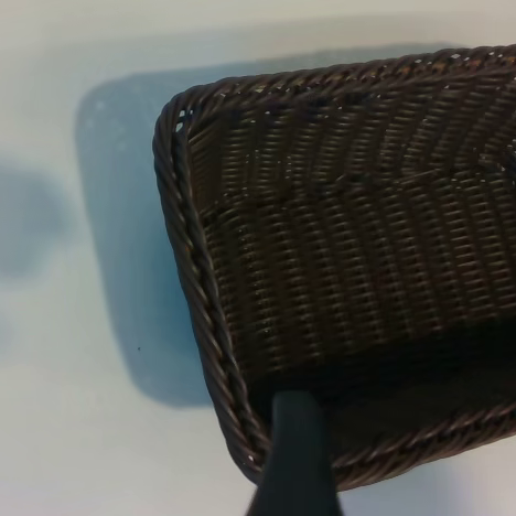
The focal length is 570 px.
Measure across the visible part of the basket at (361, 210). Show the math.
Real size ≈ 19.8 cm
Edge pixels: (349, 65), (403, 471)
Apparent size = √((403 - 349)² + (471 - 65)²) = 410 px
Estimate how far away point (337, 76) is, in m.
0.30
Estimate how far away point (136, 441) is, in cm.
31.4
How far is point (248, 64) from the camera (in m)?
0.39
